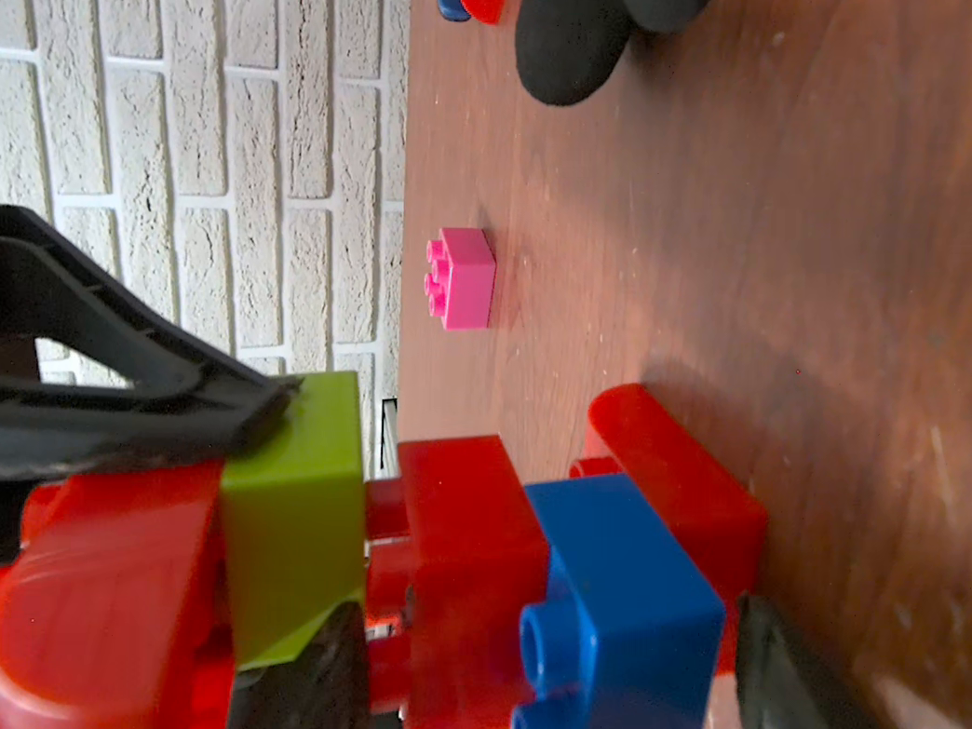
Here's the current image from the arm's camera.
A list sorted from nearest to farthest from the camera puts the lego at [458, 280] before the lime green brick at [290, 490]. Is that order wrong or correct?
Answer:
wrong
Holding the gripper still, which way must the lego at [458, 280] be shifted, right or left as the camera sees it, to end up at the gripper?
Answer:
right
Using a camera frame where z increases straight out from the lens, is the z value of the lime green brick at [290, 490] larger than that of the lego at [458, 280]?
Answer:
no
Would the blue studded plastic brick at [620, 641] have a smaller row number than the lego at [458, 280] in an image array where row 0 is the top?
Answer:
no
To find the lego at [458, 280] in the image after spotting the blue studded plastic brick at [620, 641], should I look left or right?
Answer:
left
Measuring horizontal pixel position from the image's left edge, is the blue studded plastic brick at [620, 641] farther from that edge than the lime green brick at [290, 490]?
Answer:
yes
